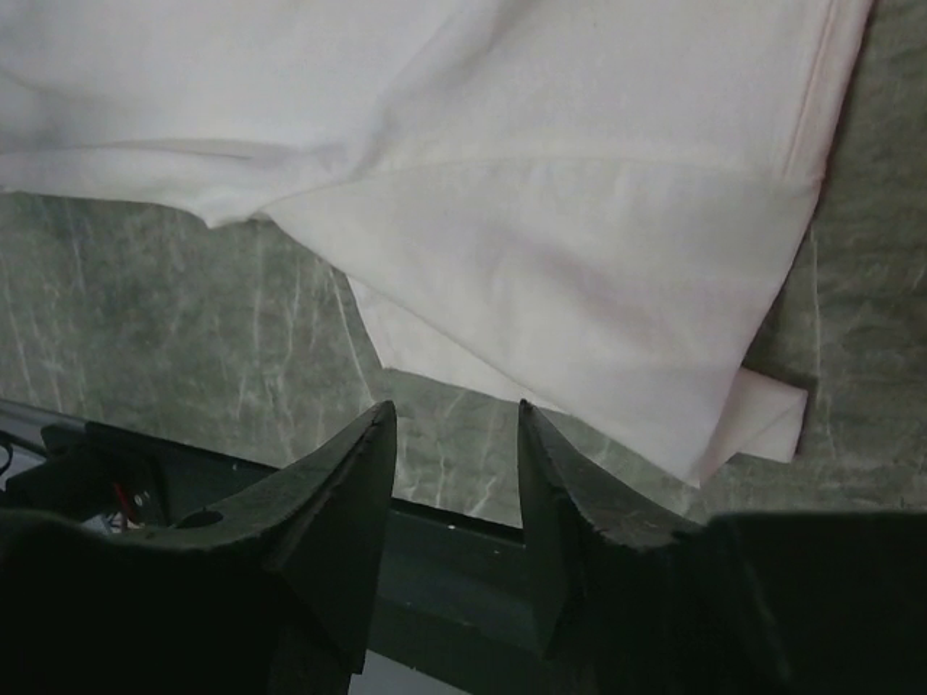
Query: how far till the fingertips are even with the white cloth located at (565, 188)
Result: 0.093 m.
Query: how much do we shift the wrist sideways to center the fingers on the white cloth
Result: 0.037 m to the right.
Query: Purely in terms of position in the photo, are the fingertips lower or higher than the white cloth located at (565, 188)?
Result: Lower.
